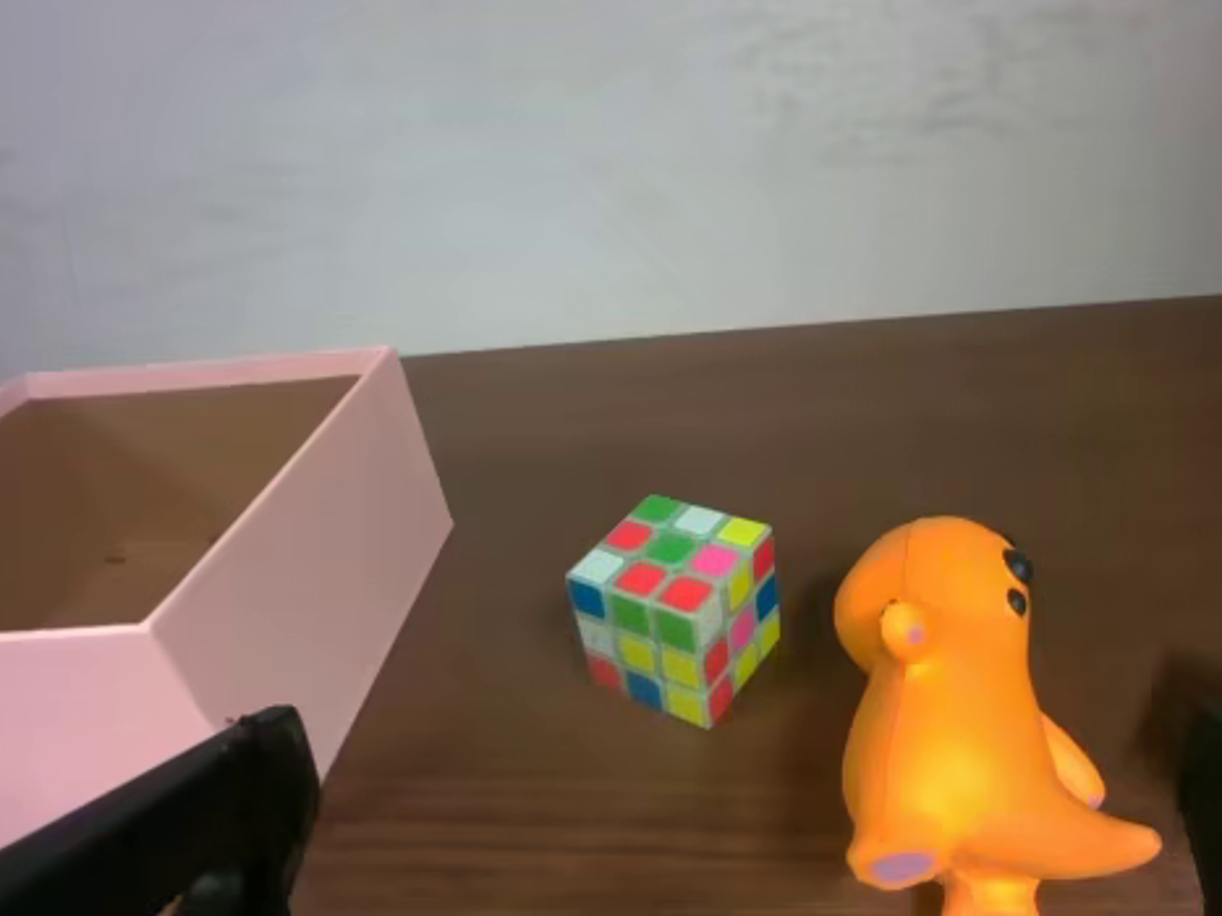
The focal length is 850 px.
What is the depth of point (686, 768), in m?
0.299
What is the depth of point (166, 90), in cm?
55.2
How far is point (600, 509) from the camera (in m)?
0.442
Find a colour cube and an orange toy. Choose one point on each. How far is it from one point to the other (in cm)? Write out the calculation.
Colour cube: at (671, 584), depth ≈ 29.8 cm
Orange toy: at (974, 789), depth ≈ 22.0 cm
Gap in the image plane ≈ 9.3 cm
Depth gap = 29.8 - 22.0 = 7.8 cm
Straight-line distance = sqrt(gap in the image plane^2 + depth gap^2) = sqrt(9.3^2 + 7.8^2) = 12.1 cm
